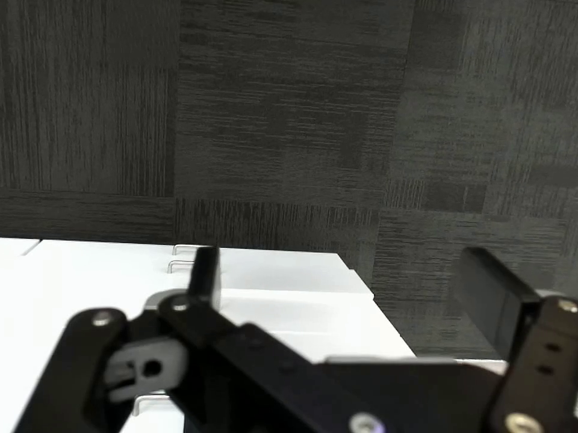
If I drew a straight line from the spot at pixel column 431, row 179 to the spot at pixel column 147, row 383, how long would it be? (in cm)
133.7 centimeters.
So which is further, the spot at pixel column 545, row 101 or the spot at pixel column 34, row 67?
The spot at pixel column 545, row 101.
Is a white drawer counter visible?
Yes.
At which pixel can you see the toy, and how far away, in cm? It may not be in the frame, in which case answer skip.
skip
